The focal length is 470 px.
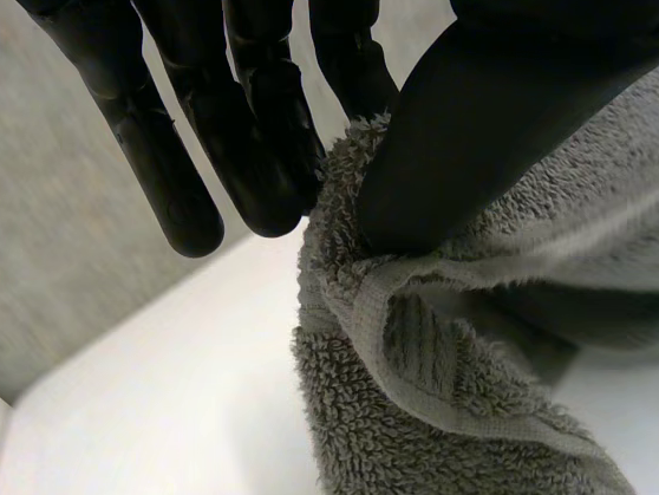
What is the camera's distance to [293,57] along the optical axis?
73.0 centimetres

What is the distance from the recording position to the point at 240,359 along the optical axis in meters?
0.514

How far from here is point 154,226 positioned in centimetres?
70.6

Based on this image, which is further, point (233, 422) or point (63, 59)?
point (63, 59)

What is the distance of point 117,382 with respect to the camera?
1.915 ft

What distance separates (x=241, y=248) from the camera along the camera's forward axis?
0.747m

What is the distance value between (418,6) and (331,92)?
222 mm

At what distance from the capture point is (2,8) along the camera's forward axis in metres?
0.556

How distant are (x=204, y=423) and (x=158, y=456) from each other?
0.166 feet

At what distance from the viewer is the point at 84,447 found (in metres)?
0.503

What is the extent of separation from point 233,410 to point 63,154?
433 mm

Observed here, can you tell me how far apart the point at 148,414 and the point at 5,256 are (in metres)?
0.329

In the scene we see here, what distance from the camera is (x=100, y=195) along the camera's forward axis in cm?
66.3

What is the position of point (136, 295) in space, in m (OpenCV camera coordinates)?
(-0.303, 0.076, 0.723)

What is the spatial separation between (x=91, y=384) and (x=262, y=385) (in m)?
0.289

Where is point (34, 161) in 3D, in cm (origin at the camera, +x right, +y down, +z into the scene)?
(-39.7, -11.6, 61.5)

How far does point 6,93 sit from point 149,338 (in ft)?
1.201

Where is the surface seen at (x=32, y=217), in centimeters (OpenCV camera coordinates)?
(-41.1, -4.1, 63.3)

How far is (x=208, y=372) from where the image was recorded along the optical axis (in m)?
0.518

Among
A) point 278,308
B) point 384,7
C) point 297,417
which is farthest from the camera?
point 384,7

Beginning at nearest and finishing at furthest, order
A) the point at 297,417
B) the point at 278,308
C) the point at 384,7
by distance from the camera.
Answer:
the point at 297,417, the point at 278,308, the point at 384,7

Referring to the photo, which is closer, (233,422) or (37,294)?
(233,422)

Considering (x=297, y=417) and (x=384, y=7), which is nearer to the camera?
(x=297, y=417)
